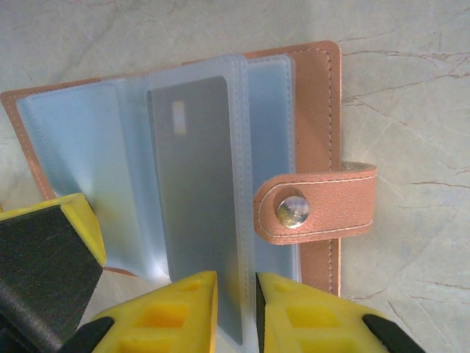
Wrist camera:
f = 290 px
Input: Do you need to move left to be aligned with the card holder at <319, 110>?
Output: no
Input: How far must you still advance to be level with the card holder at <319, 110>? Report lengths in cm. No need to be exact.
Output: roughly 3 centimeters
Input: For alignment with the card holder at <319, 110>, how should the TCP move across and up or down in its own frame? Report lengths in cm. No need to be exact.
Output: right by 3 centimeters, up by 5 centimeters
